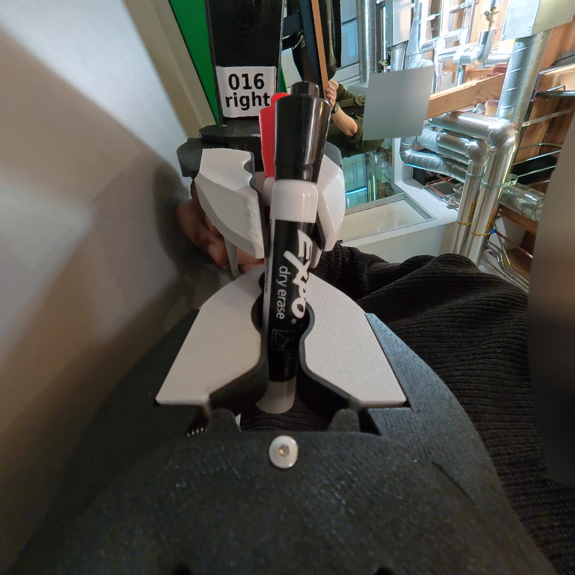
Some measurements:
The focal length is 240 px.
more distant: the surface at (484, 204) or the black knit sleeve at pixel (435, 342): The surface at (484, 204).
depth reading for the black marker at pixel (287, 298): 0.087 meters.
depth of the surface at (229, 328): 0.086 meters.
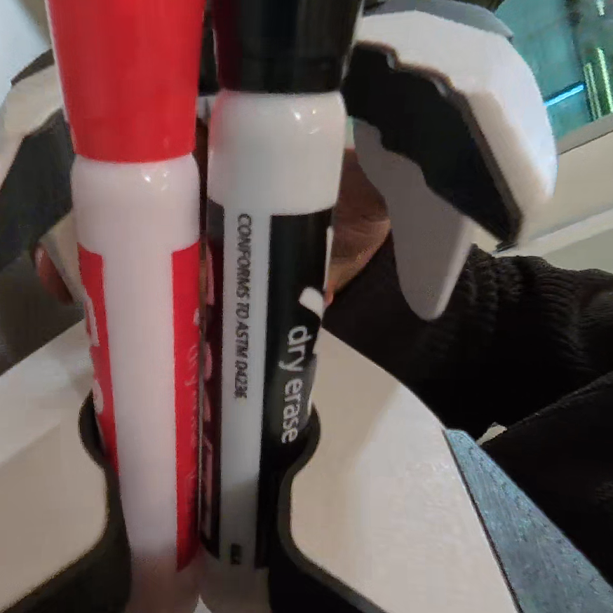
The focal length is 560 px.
more distant: the red marker at pixel (127, 96) or the surface at (347, 231): The surface at (347, 231).
depth reading for the surface at (469, 388): 0.393 meters.
depth of the surface at (169, 3): 0.059 meters.
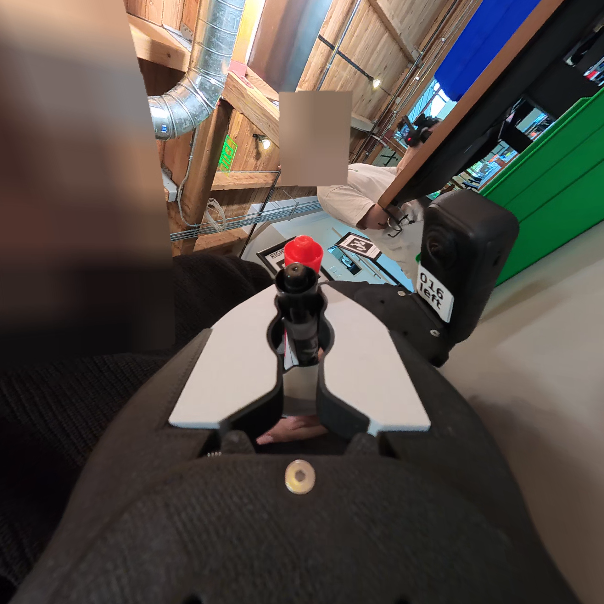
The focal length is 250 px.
more distant: the surface at (174, 54) or the green cabinet at pixel (555, 183): The surface at (174, 54).
depth reading for the surface at (444, 299): 0.165 meters.
depth of the red cap at pixel (302, 253): 0.115 meters.
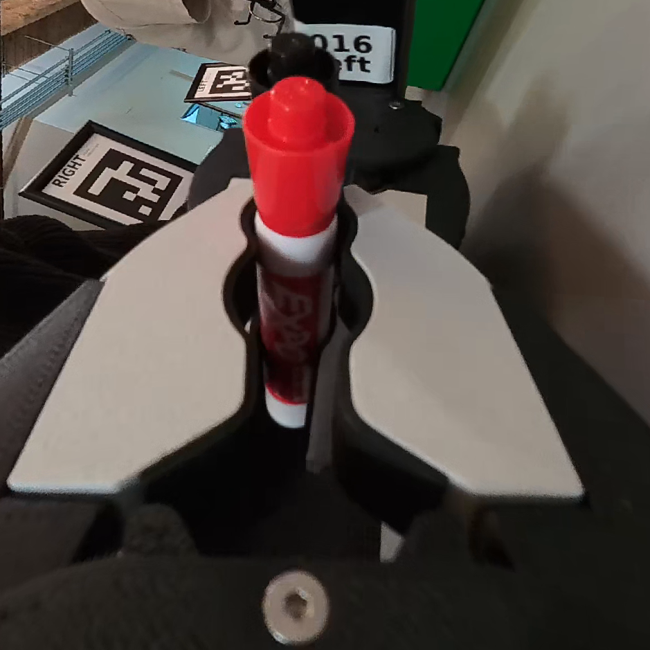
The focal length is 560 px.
more distant: the surface at (634, 235) or the surface at (518, 208): The surface at (518, 208).
depth reading for the surface at (587, 33): 0.192 meters.
depth of the surface at (399, 403): 0.079 meters.
